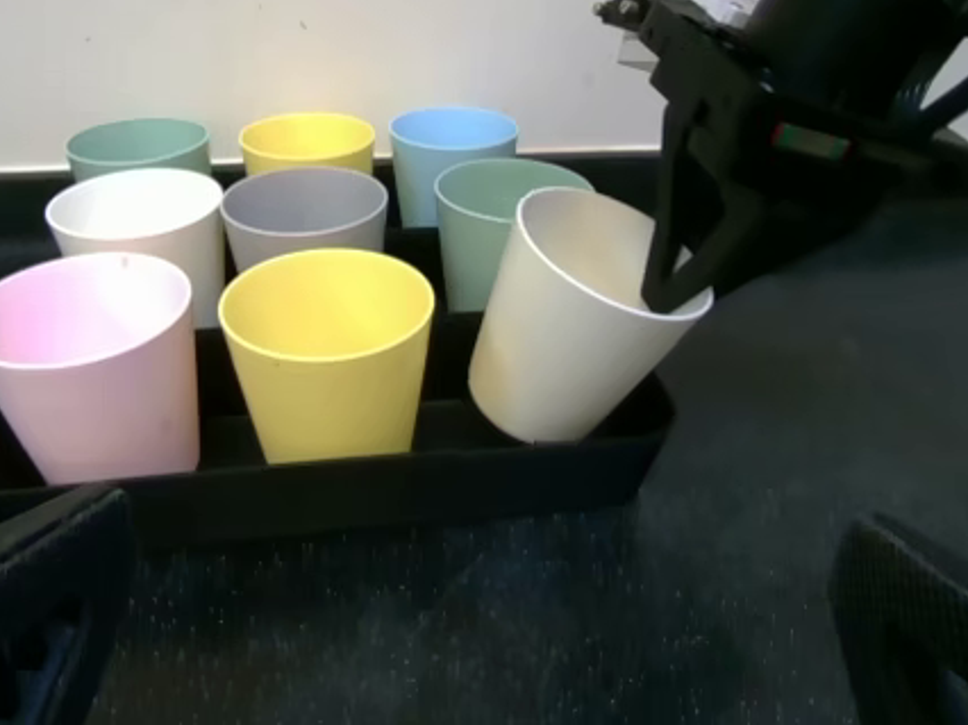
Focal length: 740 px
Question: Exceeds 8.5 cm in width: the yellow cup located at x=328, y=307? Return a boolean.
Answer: False

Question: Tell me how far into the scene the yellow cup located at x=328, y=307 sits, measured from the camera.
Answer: Around 29.6 cm.

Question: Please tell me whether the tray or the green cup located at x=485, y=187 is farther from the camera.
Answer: The green cup.

